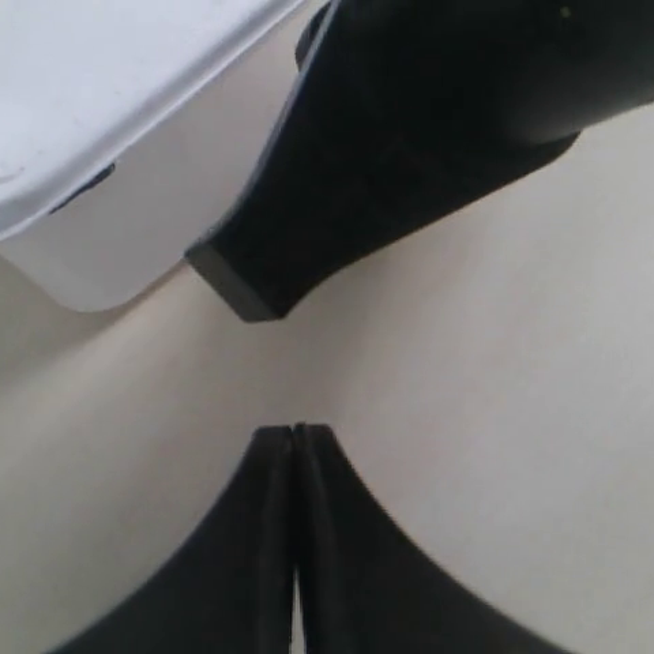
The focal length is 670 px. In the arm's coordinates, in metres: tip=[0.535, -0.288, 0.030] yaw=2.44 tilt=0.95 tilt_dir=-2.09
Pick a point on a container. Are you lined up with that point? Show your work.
Container: pixel (59, 82)
Where the gripper would land if lowered straight down: (349, 547)
Error right in the image ~ -0.073 m
Error up in the image ~ 0.127 m
Image right, in the arm's axes = (cos(yaw), sin(yaw)) = (cos(2.44), sin(2.44)) = (-0.764, 0.645)
Image up, in the arm's axes = (-sin(yaw), cos(yaw)) = (-0.645, -0.764)
Move = error right * image right + error up * image up = -0.073 * (-0.764, 0.645) + 0.127 * (-0.645, -0.764) = (-0.026, -0.144) m
New position = tip + move = (0.535, -0.288) + (-0.026, -0.144) = (0.509, -0.432) m
Distance to move = sqrt((-0.026)**2 + (-0.144)**2) = 0.146 m
Lined up (within 0.02 m)? 0.146 >= 0.02, so no
